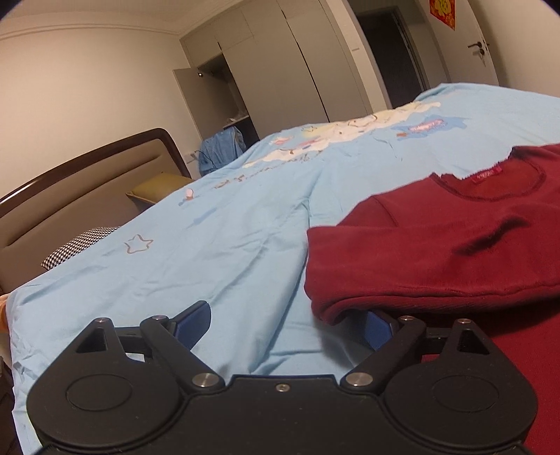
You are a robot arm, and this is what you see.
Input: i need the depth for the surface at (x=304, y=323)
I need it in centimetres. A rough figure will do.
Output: 19
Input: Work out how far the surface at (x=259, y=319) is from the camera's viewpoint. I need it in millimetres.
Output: 191
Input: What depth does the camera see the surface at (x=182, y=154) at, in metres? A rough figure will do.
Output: 2.27
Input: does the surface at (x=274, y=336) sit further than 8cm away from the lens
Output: Yep
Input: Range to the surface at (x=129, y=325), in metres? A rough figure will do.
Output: 0.25
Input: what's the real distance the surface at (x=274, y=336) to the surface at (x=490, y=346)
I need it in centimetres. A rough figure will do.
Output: 15
